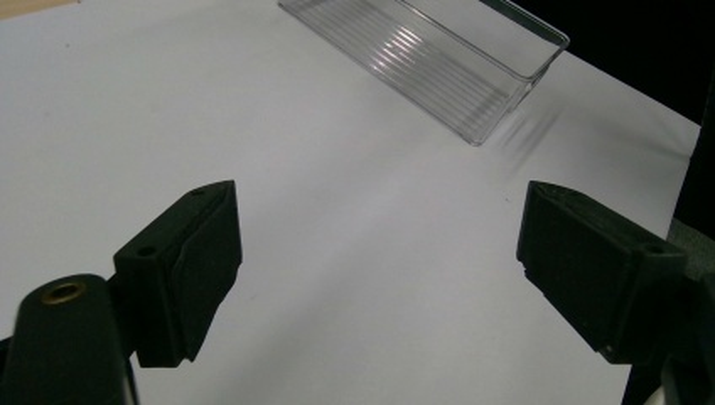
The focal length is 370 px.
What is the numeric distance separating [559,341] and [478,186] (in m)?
0.122

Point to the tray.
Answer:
(471, 76)

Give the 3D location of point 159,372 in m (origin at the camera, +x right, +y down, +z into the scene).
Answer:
(-0.096, 0.082, 0.176)

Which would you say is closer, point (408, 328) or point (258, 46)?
point (408, 328)

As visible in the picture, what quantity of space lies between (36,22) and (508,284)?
0.407 m

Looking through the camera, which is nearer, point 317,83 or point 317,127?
point 317,127

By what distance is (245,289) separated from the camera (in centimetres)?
20.8

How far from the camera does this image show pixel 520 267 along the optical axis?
257 mm

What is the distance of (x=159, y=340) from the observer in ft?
0.233

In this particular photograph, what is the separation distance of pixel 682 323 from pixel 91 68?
0.354 metres

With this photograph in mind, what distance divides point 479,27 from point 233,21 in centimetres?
23.2

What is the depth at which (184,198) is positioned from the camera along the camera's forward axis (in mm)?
90

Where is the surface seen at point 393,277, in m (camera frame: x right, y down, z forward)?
(0.023, 0.047, 0.232)

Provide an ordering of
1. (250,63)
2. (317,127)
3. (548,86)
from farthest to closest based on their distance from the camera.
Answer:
(548,86) > (250,63) > (317,127)

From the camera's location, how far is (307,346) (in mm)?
198

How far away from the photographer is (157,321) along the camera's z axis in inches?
2.75

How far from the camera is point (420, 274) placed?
237mm

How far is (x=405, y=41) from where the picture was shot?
384 millimetres
